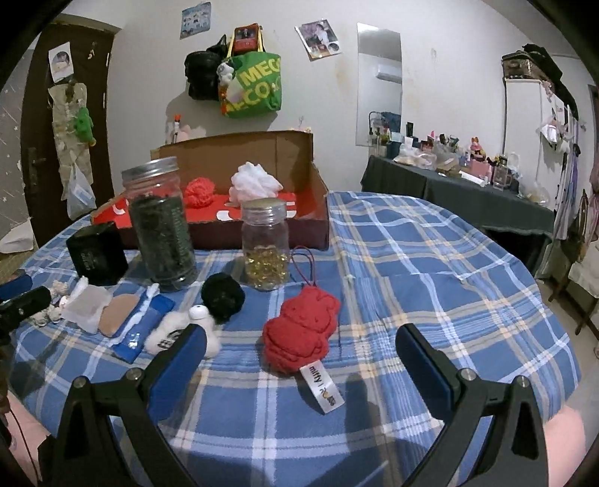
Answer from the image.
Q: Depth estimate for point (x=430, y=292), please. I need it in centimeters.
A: 19.5
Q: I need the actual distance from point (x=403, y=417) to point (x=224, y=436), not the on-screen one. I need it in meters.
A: 0.104
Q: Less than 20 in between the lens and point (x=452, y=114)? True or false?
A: false
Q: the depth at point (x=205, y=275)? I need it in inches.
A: 9.1
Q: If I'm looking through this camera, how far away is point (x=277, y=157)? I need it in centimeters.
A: 45.1
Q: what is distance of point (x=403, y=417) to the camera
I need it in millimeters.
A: 103
